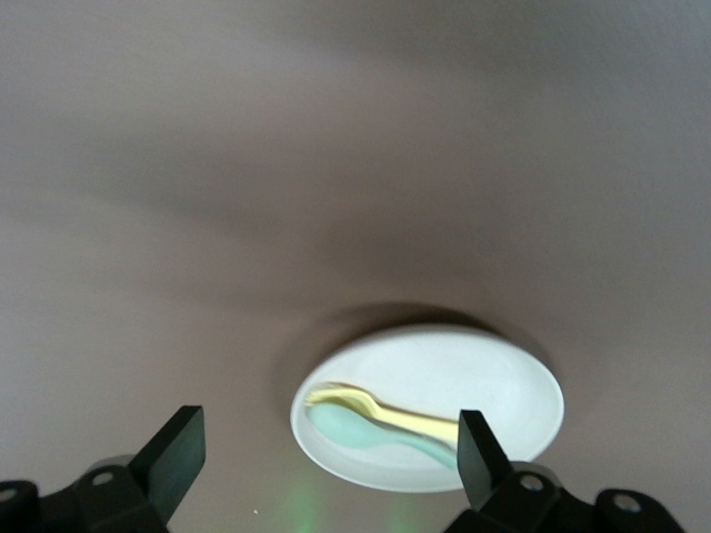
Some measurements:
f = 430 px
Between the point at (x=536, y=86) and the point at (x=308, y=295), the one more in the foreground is the point at (x=536, y=86).
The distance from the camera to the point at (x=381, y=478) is 38.2 centimeters.
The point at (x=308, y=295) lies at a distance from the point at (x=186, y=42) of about 15.5 centimeters.
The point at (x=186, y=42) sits 19.2 centimeters from the camera.
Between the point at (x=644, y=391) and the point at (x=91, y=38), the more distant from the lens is the point at (x=644, y=391).
